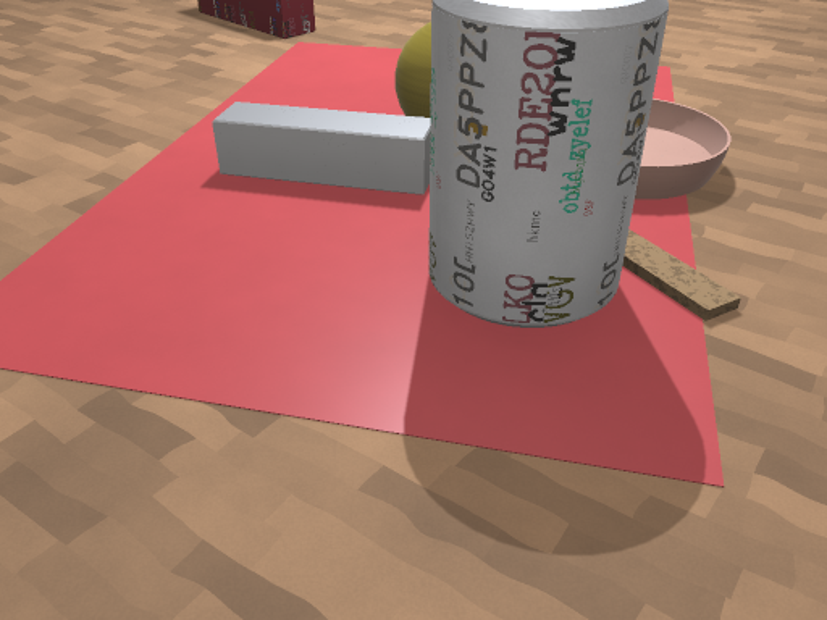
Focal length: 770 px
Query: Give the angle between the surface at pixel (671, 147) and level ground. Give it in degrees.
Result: 0
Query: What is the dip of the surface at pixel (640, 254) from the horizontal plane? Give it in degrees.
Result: 1
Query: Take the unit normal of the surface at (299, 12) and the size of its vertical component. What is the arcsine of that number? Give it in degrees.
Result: 0
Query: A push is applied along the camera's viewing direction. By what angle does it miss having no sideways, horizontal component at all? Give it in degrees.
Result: 55
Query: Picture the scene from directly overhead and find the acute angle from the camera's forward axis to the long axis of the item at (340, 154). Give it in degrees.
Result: 77
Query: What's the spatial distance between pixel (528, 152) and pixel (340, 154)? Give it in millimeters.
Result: 147
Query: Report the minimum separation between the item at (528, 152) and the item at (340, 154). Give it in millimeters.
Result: 46
